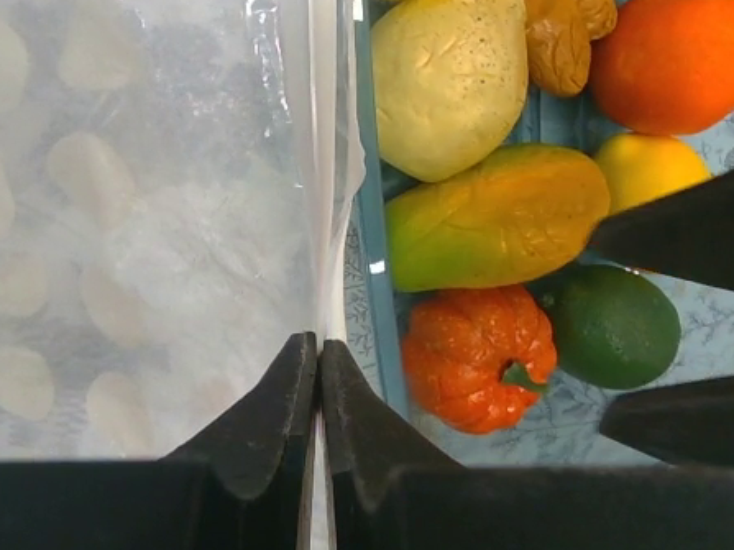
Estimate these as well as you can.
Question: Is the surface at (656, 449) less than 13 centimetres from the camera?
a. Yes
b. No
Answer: b

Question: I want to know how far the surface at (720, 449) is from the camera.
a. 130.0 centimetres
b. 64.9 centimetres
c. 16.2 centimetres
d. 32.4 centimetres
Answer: c

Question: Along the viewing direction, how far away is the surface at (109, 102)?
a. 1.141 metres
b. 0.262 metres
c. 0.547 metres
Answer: b

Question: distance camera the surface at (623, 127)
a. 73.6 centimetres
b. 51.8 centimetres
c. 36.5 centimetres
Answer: c

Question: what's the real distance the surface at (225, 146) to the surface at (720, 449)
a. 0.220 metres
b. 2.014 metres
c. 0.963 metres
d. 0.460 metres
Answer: a

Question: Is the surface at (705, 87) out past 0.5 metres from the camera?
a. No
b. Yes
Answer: a

